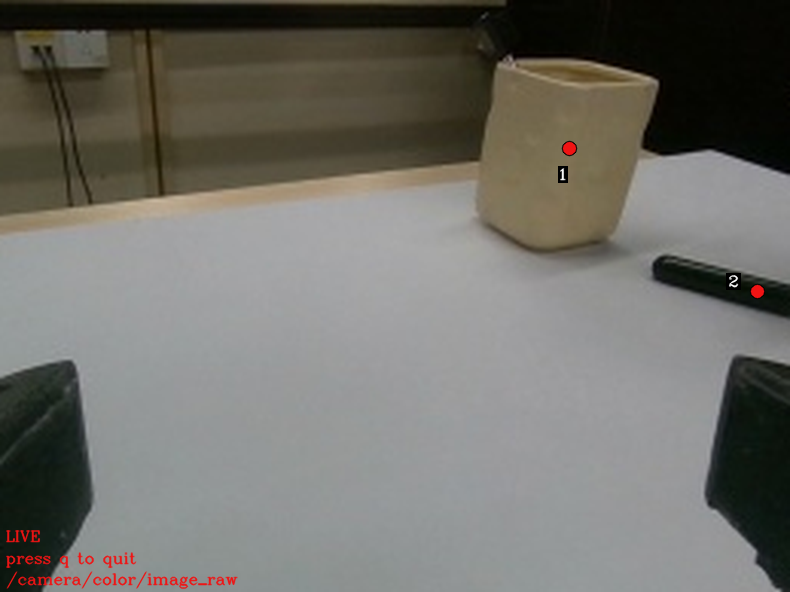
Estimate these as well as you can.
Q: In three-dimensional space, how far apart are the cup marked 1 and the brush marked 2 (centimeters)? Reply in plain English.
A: Somewhere around 13.8 cm.
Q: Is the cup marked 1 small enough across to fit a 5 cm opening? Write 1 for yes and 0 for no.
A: 0
